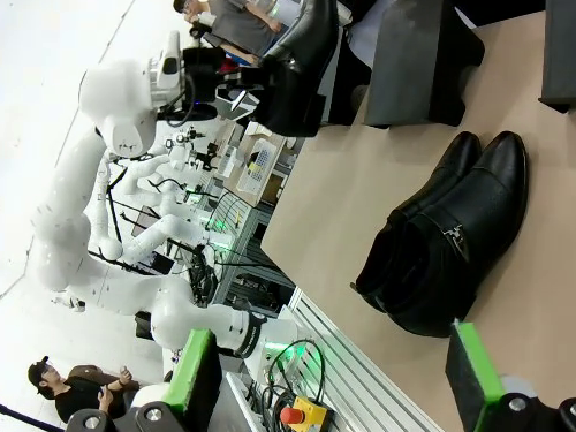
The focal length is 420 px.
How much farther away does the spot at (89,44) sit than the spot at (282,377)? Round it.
201 centimeters.
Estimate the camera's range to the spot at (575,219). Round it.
38 centimeters.
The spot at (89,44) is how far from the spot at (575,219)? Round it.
357 centimeters.
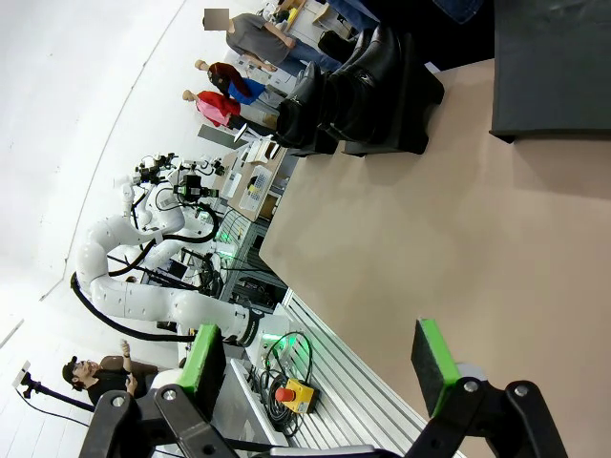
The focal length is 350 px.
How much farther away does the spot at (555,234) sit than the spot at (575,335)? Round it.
7 centimeters.
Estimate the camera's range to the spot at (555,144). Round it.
37 centimeters.
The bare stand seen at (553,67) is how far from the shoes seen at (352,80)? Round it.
34 centimeters.
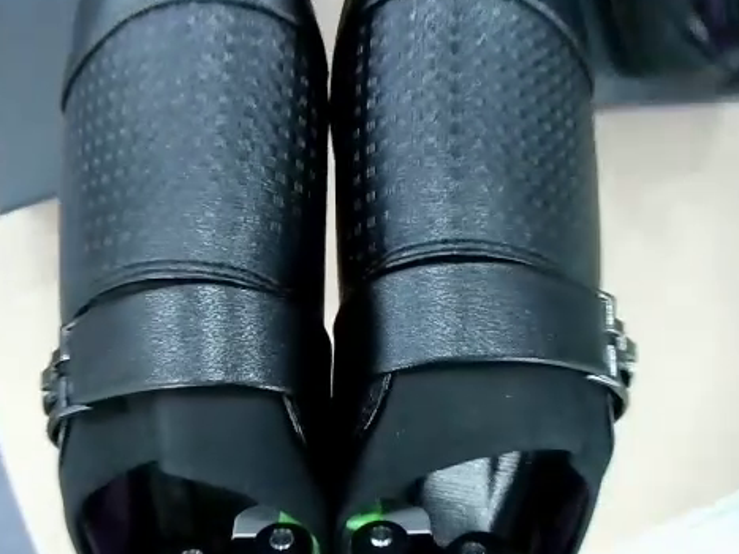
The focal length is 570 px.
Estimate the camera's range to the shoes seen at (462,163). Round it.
13 centimeters.
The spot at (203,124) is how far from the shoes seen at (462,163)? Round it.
6 centimeters.
